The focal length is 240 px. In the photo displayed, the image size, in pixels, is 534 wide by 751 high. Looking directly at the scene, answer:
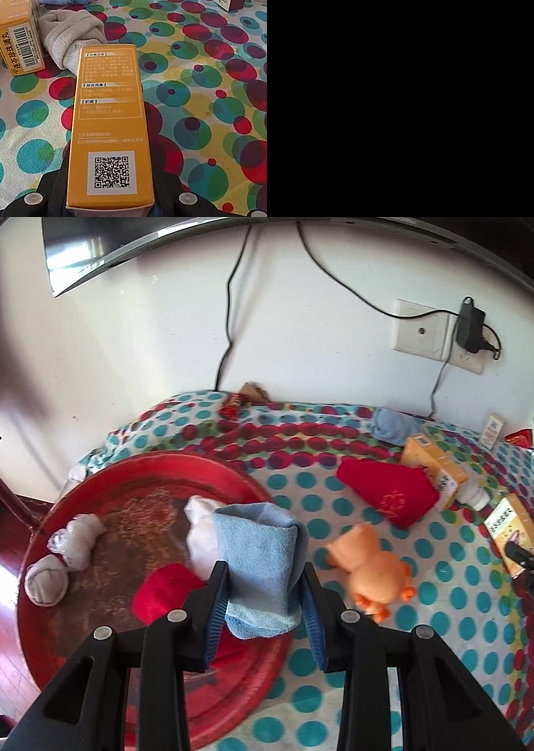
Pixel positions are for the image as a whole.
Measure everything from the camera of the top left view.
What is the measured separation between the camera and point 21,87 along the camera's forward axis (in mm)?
175

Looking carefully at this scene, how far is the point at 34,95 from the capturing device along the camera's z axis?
17.1cm

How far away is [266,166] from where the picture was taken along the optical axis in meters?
0.14

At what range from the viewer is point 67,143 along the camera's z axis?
14.7 centimetres

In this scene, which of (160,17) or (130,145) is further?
(160,17)

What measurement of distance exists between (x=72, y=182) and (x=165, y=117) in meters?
0.09

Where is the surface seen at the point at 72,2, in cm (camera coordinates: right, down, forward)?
(-6.5, -11.5, 24.0)

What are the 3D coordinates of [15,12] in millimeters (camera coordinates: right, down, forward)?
(-86, -70, 154)

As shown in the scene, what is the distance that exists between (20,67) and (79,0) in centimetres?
11.2

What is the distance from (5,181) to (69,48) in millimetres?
100

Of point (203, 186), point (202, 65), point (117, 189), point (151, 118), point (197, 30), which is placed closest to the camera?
point (117, 189)

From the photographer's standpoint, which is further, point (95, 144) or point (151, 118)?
point (151, 118)

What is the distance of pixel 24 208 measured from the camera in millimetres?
70

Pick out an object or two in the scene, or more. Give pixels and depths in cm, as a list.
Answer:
- polka-dot tablecloth (229, 99): 16.9 cm
- orange medicine box (109, 123): 9.5 cm

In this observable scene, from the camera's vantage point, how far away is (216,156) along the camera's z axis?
14.2 centimetres

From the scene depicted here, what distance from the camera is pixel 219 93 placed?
17.3 cm

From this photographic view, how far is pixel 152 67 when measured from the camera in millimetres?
189

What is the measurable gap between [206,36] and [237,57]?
3.7cm
